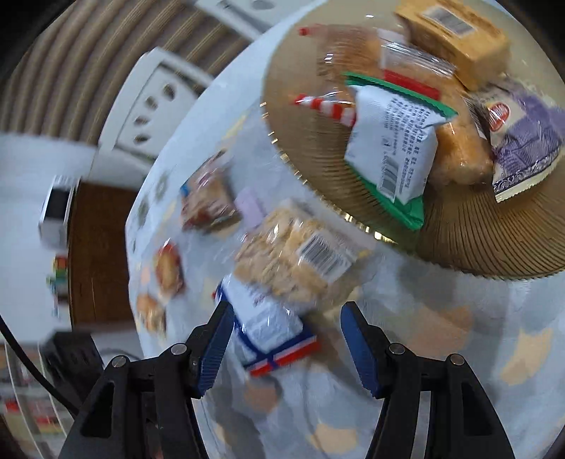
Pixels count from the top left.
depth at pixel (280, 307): 17 cm
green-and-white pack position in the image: (396, 141)
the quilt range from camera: No quilt visible
